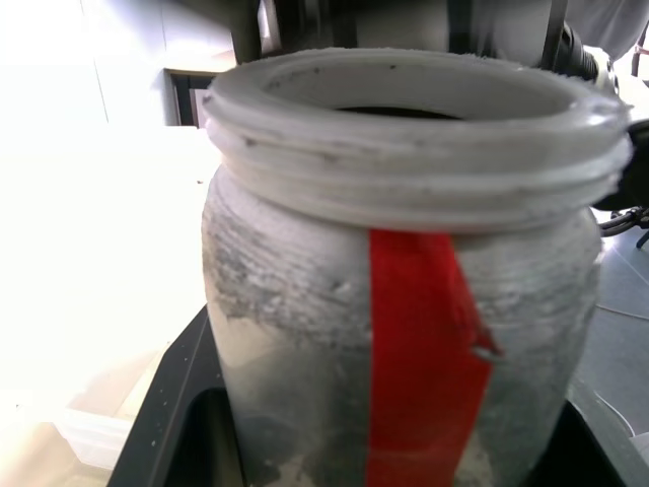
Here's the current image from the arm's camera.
Find the depth of the spot at (410, 93).
(A) 6.8 centimetres
(B) 4.2 centimetres
A

Find the depth of the spot at (413, 101).
(A) 1.7 centimetres
(B) 6.9 centimetres
(C) 3.4 centimetres
B

Find the depth of the spot at (367, 54).
(A) 6.6 centimetres
(B) 12.6 centimetres
A

Find the depth of the spot at (608, 413).
(A) 10.0 centimetres
(B) 6.2 centimetres
(C) 3.8 centimetres
(D) 2.4 centimetres
B

Find the depth of the spot at (206, 360).
(A) 3.4 centimetres
(B) 6.5 centimetres
B

